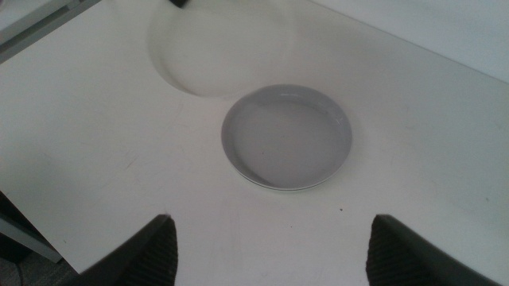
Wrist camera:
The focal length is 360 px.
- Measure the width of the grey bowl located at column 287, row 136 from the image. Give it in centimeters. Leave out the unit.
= 18.5
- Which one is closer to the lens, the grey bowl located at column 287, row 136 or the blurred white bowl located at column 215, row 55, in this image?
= grey bowl
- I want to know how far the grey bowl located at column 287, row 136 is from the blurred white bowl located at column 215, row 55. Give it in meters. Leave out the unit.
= 0.207
